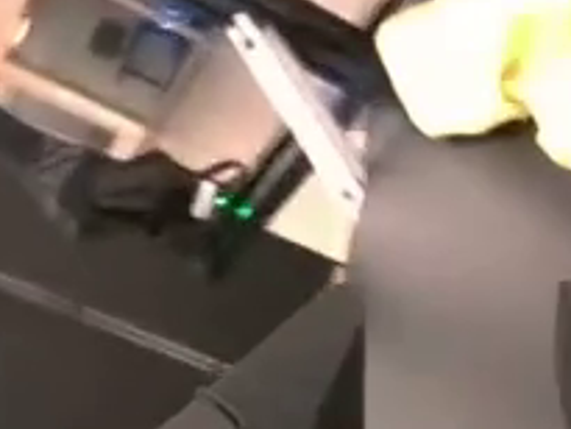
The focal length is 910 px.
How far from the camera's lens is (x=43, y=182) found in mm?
731

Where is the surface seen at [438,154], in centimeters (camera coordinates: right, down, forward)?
(7.9, -3.1, 45.1)

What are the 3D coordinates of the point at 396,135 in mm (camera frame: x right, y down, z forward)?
(66, -47, 520)

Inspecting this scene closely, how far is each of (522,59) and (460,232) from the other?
0.08m

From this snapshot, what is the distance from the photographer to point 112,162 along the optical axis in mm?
736

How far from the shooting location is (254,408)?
0.07m

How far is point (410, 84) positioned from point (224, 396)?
386 mm

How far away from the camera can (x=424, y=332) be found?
385 millimetres

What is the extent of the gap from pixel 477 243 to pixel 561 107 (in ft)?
0.28

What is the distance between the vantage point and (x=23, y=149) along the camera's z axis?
0.78 meters

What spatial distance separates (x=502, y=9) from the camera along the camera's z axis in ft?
1.23

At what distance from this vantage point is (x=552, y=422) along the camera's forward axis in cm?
27.6

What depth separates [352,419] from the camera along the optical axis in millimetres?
88

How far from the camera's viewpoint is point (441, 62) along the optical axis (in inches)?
16.52

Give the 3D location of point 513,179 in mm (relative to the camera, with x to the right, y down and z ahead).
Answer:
(96, -15, 368)
